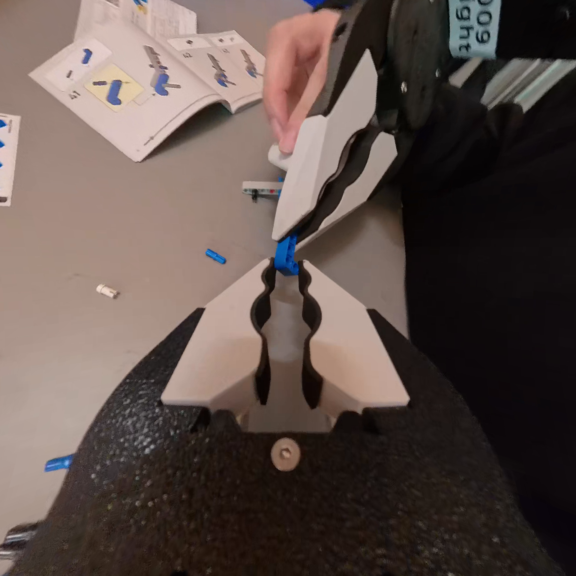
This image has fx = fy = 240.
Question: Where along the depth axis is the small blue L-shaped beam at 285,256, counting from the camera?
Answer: around 13.6 cm

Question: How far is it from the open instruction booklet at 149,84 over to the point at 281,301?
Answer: around 21.6 cm

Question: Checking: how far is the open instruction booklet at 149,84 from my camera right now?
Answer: around 20.6 cm

